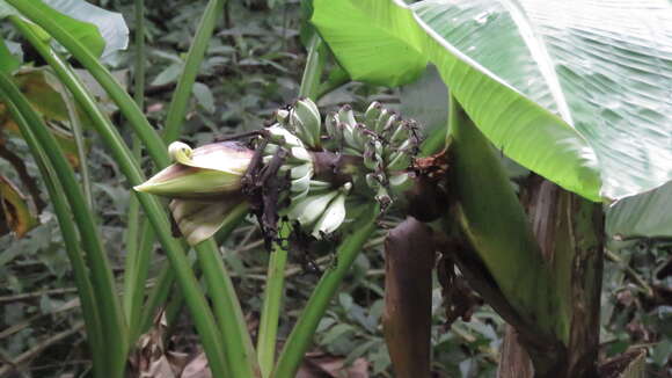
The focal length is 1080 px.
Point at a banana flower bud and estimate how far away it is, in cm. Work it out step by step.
Pixel: (201, 172)
Opposite edges: (133, 188), (250, 159)
Apparent size = √((250 - 133)² + (188 - 159)²) = 121 px
Physical size ≈ 17.2 cm
Depth = focal length × physical size / apparent size = 1080 × 17.2 / 121 = 153.5 cm
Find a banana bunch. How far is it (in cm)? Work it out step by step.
Pixel: (343, 139)
Opposite edges: (264, 161), (418, 142)
Apparent size = √((418 - 264)² + (161 - 142)²) = 155 px
Physical size ≈ 23.9 cm
Depth = focal length × physical size / apparent size = 1080 × 23.9 / 155 = 166.5 cm
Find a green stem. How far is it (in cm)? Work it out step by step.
Pixel: (502, 229)
Opposite edges: (451, 96), (550, 337)
Apparent size = √((550 - 451)² + (337 - 96)²) = 261 px
Physical size ≈ 42.7 cm
Depth = focal length × physical size / apparent size = 1080 × 42.7 / 261 = 176.7 cm
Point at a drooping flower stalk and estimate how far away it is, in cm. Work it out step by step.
Pixel: (296, 171)
Opposite edges: (136, 189), (418, 143)
Apparent size = √((418 - 136)² + (189 - 143)²) = 286 px
Physical size ≈ 42.5 cm
Depth = focal length × physical size / apparent size = 1080 × 42.5 / 286 = 160.5 cm
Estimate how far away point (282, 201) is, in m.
1.58
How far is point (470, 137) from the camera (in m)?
1.75
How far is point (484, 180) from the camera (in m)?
1.75
